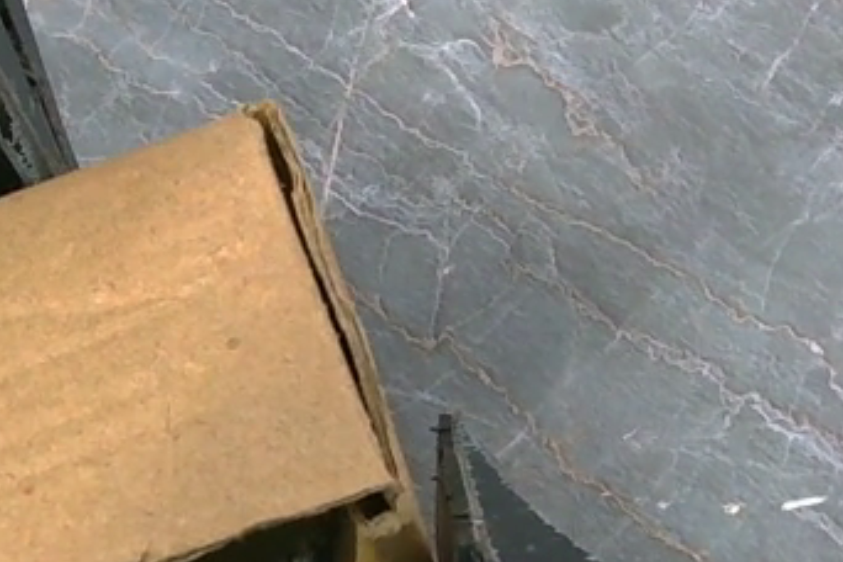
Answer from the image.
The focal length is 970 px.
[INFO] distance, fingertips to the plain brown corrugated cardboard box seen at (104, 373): 0.067 m
